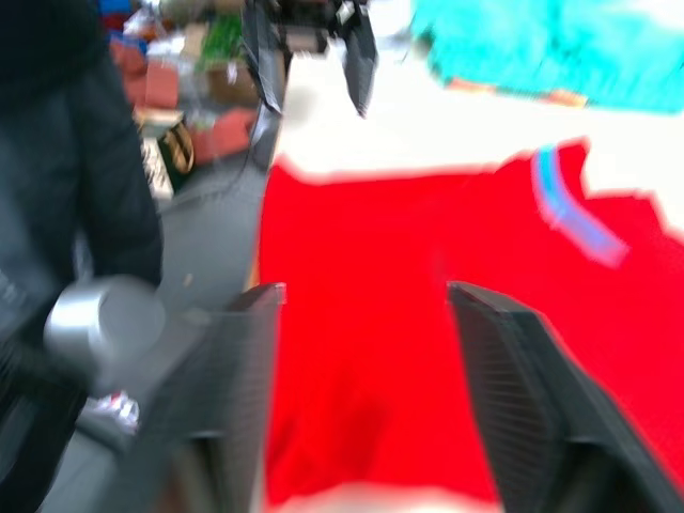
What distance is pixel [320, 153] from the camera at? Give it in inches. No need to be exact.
13 inches
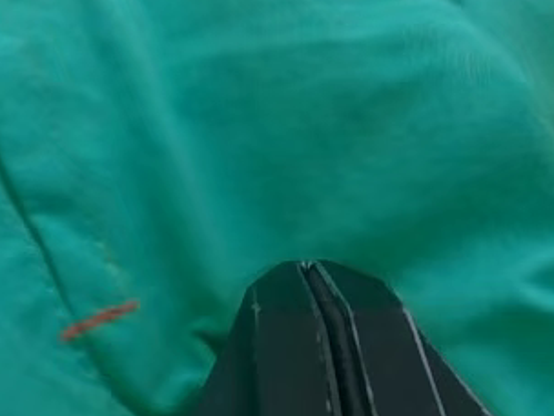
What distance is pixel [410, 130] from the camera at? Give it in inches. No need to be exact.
4 inches
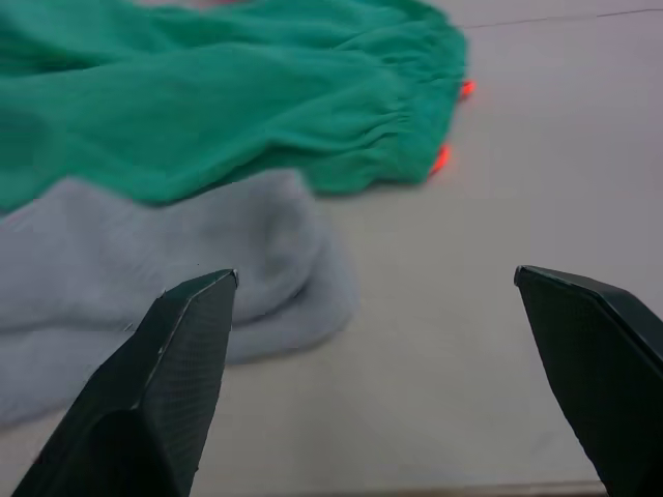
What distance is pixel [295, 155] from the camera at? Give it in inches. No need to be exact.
9 inches
